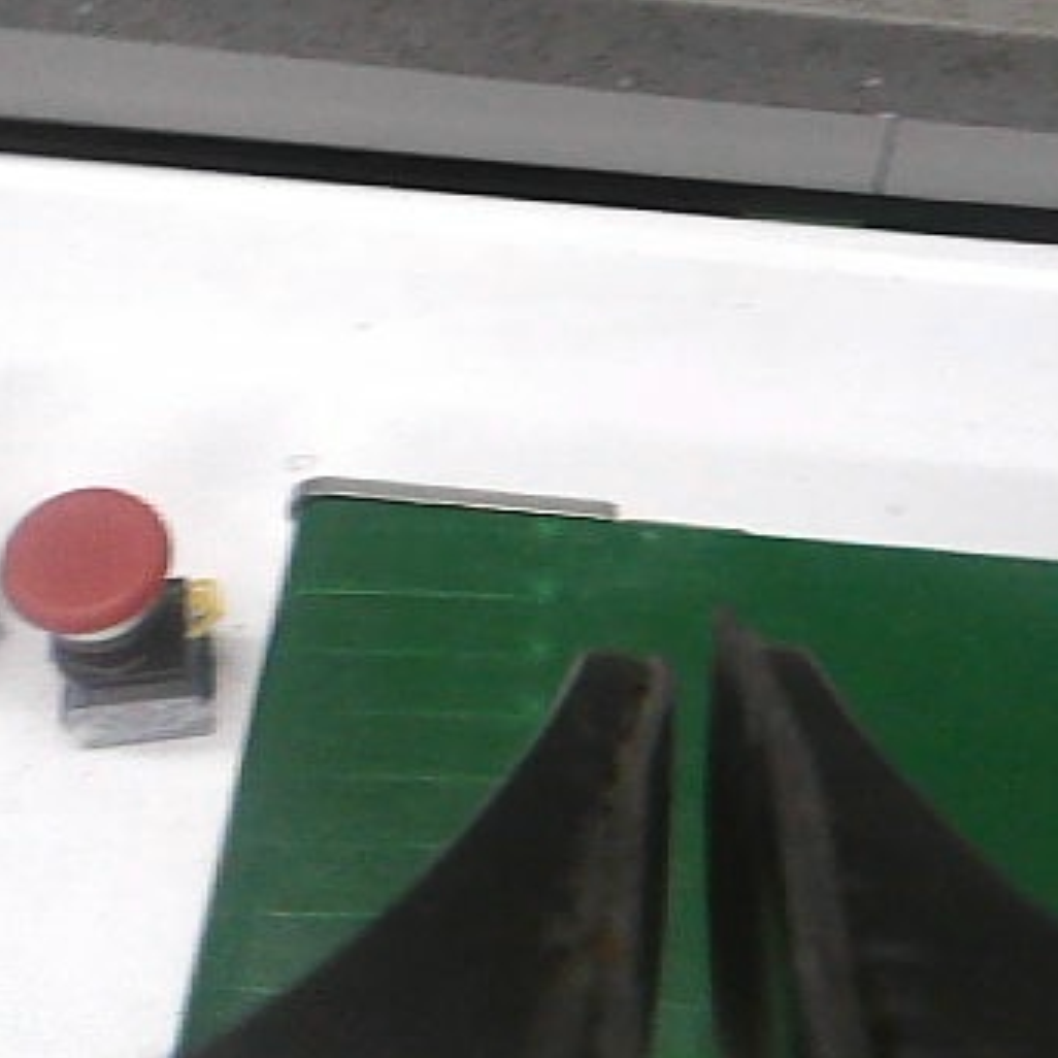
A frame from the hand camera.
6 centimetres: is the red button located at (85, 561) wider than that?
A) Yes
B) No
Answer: B)
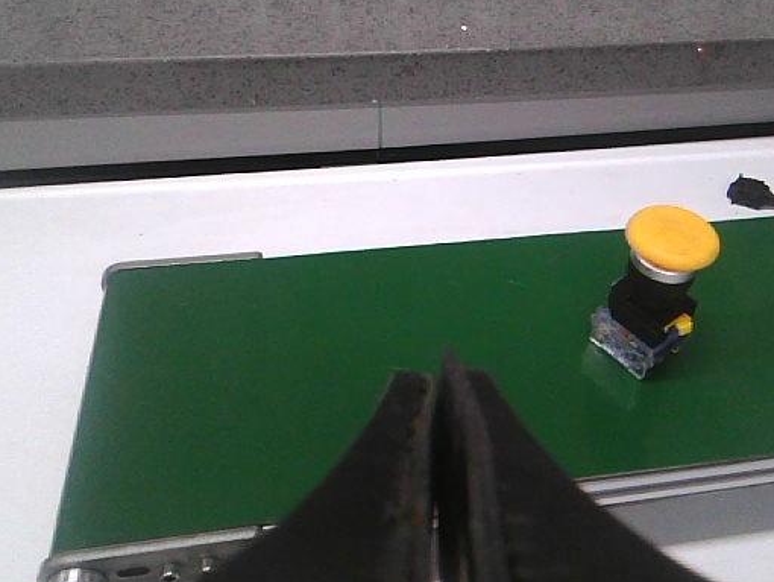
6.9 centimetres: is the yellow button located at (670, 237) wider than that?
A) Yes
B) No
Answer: B)
